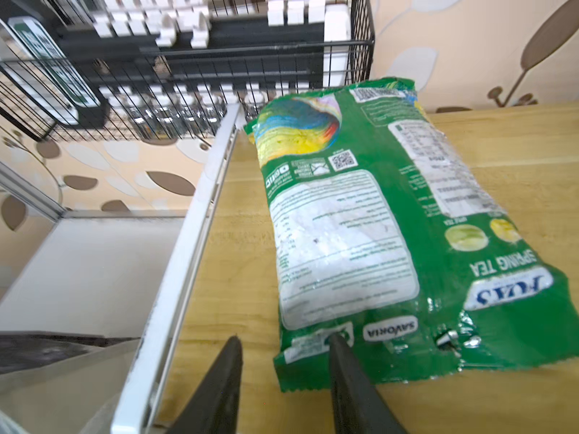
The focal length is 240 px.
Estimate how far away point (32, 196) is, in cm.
66.5
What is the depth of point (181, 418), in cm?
6.2
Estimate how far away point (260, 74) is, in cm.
20.2
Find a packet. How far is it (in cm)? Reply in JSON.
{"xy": [411, 268], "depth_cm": 9.7}
